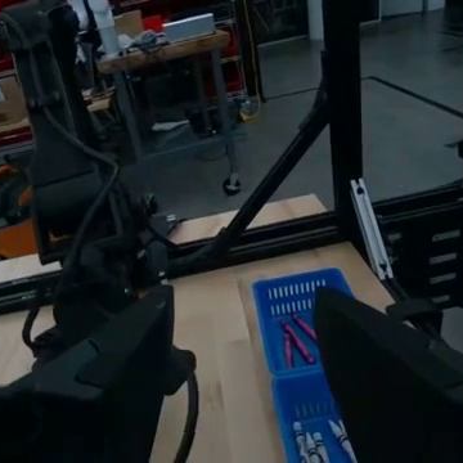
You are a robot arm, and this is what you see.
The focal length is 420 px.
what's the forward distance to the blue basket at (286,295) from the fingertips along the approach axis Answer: Estimated 38.9 cm.
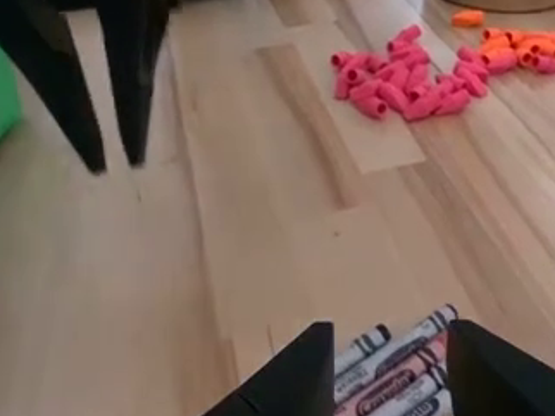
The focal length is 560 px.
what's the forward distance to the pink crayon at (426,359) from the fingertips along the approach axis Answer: Estimated 10.1 cm.
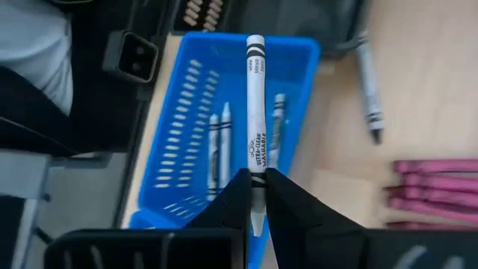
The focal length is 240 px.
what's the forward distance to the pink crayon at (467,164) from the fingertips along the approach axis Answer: Estimated 3.9 cm.
